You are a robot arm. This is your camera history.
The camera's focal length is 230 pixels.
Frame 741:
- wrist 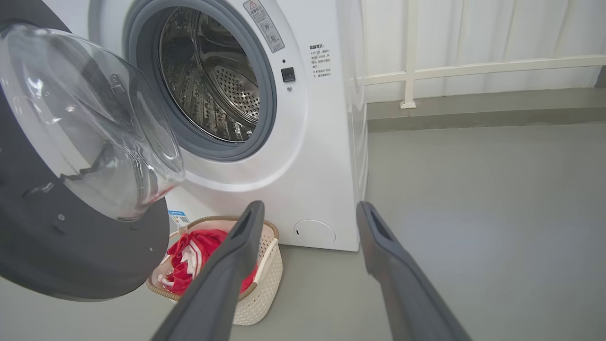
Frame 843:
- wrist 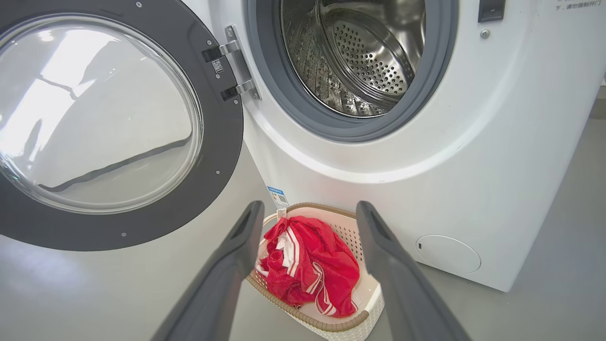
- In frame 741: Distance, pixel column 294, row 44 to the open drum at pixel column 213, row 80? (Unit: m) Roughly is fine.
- Approximately 0.42m.
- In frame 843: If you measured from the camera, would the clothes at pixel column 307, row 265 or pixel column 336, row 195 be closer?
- Closer: the clothes at pixel column 307, row 265
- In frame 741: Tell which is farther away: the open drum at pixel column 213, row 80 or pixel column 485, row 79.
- My answer is pixel column 485, row 79.
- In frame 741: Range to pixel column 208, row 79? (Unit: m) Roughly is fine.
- Roughly 0.67m.
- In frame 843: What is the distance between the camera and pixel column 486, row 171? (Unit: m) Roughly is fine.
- Depth: 0.28m.
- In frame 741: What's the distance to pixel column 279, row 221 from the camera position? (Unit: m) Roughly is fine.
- Pixel column 279, row 221 sits about 0.57m away.
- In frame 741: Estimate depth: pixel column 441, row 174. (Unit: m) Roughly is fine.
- I'd say 0.77m.
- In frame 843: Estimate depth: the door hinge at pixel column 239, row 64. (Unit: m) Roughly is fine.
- 0.43m or so.
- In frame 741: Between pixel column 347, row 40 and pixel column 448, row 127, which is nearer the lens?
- Pixel column 347, row 40, I think.
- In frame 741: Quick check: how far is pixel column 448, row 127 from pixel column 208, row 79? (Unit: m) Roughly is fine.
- ~0.99m
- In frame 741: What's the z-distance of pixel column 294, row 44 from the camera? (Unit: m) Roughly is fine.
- Its depth is about 0.35m.
